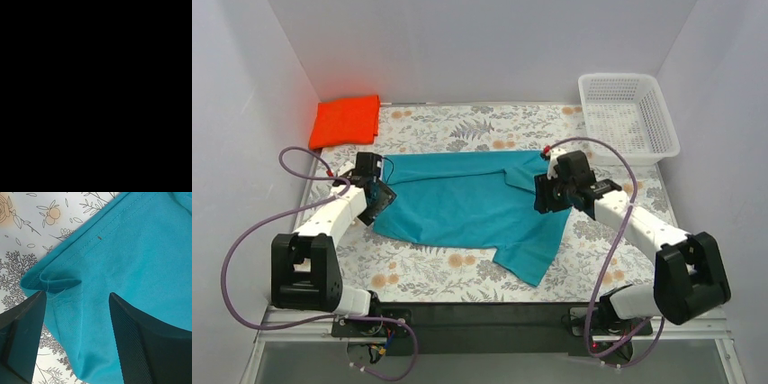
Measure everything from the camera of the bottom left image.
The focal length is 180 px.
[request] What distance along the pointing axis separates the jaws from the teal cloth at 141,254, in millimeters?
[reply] 54 mm
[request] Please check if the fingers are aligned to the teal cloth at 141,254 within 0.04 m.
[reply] no
